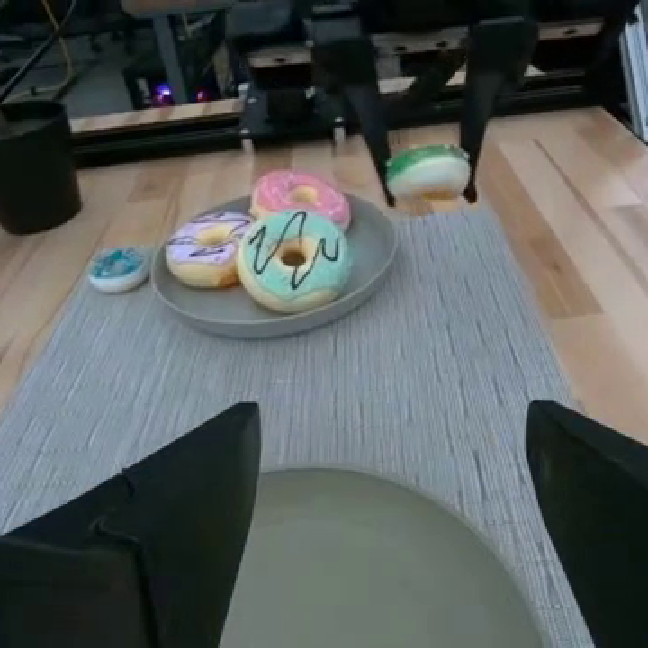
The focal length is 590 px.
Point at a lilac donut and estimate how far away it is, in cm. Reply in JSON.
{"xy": [202, 249], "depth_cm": 45.1}
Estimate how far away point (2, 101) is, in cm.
59.9
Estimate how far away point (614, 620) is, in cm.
7.7
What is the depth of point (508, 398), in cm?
34.5
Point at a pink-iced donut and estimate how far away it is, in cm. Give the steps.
Position in the image: (290, 189)
Opposite edges: (254, 192), (347, 204)
Size in the image = sqrt((347 - 254)^2 + (204 - 192)^2) = 94 px
Real size ≈ 7.7 cm
Depth = focal length * real size / size in the image = 590 * 7.7 / 94 = 48.3 cm
